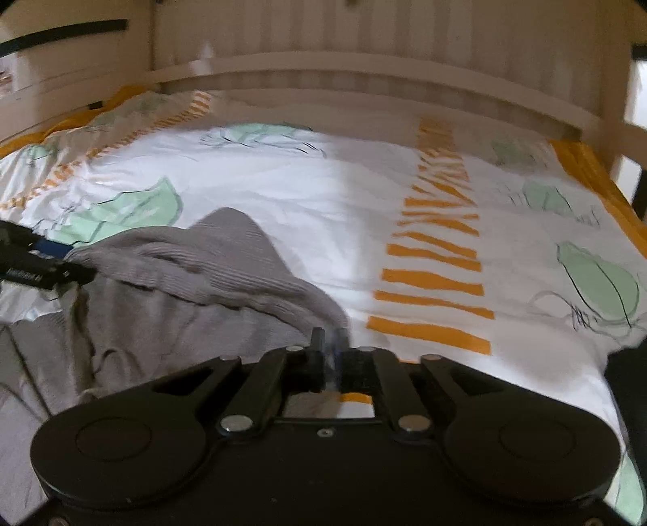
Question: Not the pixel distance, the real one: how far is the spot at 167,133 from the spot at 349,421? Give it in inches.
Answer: Just about 35.9 in.

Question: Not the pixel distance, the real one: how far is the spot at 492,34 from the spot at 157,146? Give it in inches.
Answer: Just about 39.8 in.

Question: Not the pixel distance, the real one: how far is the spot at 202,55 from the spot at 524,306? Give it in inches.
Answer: Just about 52.3 in.

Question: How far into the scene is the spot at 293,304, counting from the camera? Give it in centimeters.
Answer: About 18.6 cm from the camera.

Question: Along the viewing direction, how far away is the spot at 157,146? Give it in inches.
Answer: It's about 24.7 in away.

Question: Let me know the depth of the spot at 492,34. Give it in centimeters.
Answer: It's 61.4 cm away.

